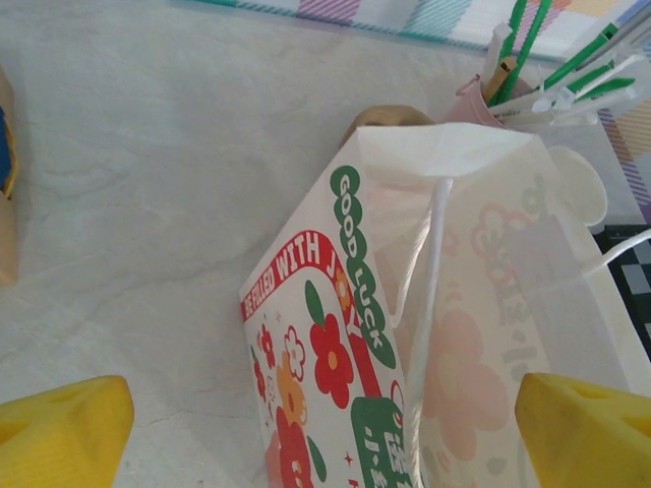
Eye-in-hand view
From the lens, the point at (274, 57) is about 52 cm away.
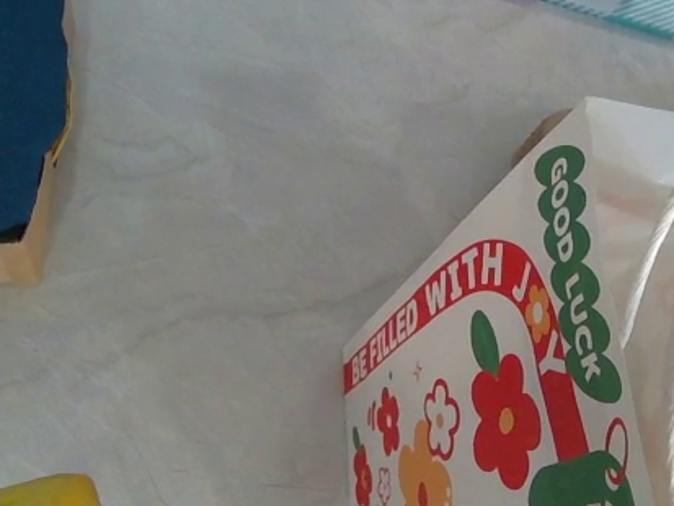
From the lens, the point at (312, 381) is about 41 cm away.
